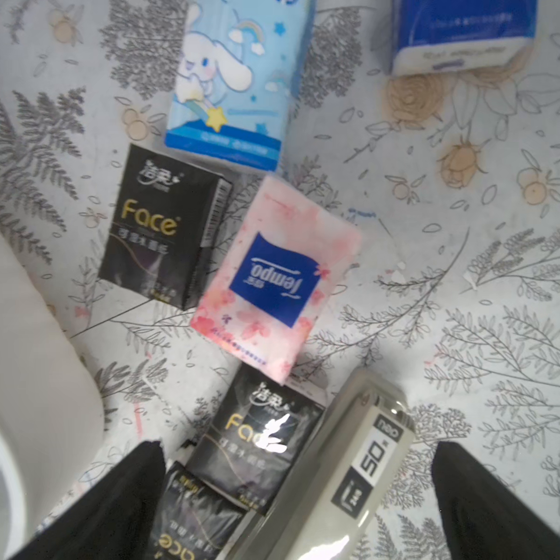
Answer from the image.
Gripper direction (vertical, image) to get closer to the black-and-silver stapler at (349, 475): down.
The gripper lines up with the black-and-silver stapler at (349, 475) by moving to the right.
